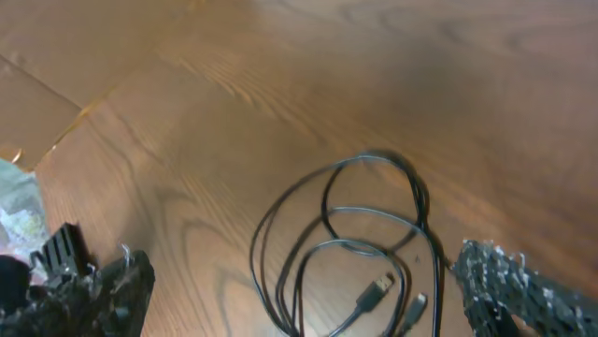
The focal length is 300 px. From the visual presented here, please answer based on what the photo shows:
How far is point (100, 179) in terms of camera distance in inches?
24.66

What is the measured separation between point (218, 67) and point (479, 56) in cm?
48.3

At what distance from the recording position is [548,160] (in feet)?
0.965

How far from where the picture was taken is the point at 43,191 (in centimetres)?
71.0

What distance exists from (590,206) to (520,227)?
0.056 metres

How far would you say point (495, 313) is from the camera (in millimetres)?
82

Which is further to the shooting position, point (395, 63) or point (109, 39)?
point (109, 39)

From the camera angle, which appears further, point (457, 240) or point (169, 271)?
point (169, 271)

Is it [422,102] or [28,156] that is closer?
[422,102]

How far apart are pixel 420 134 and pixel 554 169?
13.2 cm

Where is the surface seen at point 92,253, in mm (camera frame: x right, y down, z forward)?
(-352, 149, 520)

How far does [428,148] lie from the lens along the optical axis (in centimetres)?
35.4

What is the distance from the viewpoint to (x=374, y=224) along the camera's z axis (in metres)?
0.337

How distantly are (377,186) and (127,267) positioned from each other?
1.012 ft

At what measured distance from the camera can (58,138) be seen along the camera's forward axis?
81.2 centimetres

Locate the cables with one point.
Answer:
[355, 233]

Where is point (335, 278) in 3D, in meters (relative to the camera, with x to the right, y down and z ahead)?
(0.043, 0.120, 0.326)

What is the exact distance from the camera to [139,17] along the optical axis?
2.646 ft
